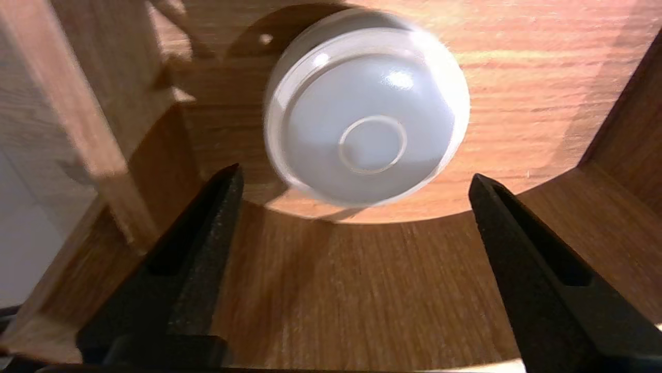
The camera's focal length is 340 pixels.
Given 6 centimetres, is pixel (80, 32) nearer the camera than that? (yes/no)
no
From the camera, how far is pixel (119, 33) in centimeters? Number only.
11.9
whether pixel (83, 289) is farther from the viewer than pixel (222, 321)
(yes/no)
no
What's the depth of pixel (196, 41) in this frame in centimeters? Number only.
15.2
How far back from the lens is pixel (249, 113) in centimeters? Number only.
17.7
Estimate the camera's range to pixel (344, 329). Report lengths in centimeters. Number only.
17.5
